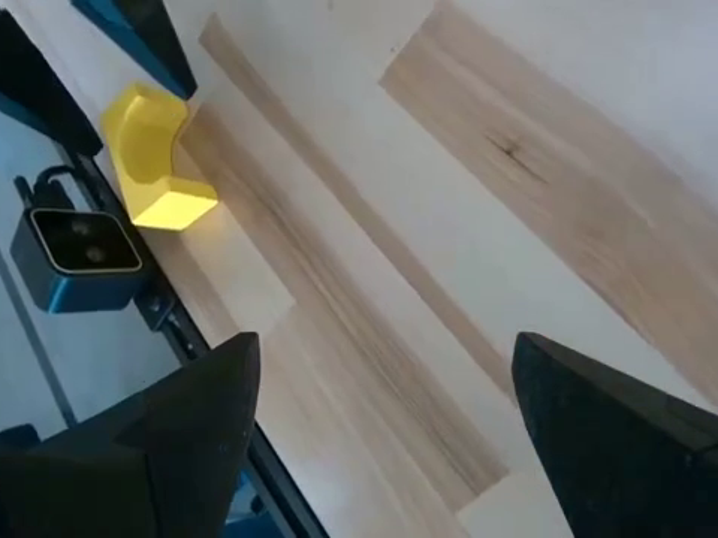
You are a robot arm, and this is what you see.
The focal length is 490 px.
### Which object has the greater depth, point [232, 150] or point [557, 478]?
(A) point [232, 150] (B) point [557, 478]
A

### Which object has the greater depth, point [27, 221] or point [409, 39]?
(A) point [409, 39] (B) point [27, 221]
B

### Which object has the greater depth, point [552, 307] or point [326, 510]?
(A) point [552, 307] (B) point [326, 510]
B

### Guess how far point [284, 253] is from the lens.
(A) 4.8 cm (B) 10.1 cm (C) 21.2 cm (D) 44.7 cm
C

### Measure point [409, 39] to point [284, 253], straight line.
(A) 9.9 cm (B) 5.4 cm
A

